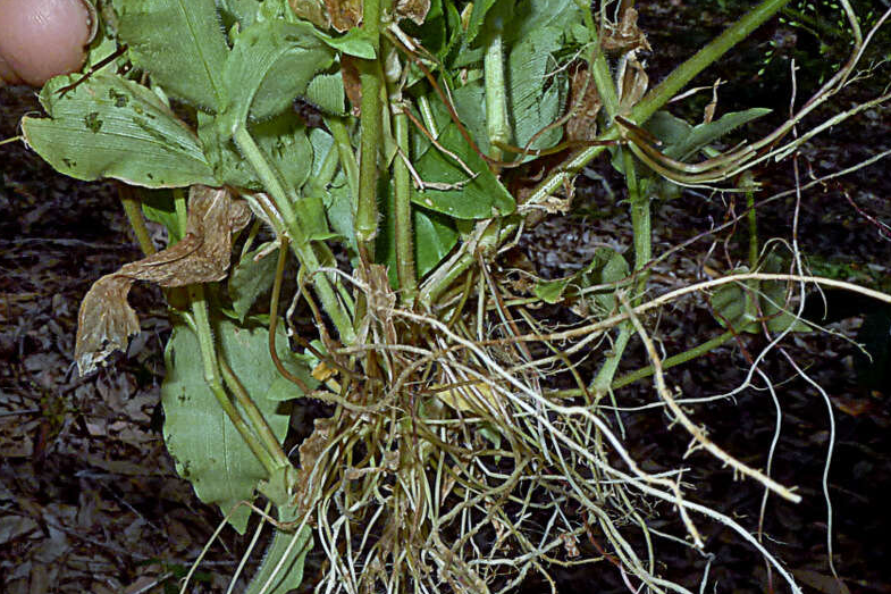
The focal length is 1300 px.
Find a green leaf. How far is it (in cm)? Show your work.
Location: (209, 421)
Edge pixels: (227, 320), (228, 521)
Size in pixels = √((228 − 227)² + (521 − 320)²) = 201 px
Real size ≈ 3.8 cm
Depth = focal length × real size ÷ size in pixels = 1300 × 3.8 ÷ 201 = 24.6 cm
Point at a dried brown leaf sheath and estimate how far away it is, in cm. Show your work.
Location: (161, 270)
Edge pixels: (74, 352), (240, 200)
Size in pixels = √((240 − 74)² + (352 − 200)²) = 225 px
Real size ≈ 3.7 cm
Depth = focal length × real size ÷ size in pixels = 1300 × 3.7 ÷ 225 = 21.4 cm
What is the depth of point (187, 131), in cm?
20.6
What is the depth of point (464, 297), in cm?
22.6
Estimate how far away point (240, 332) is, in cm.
24.4
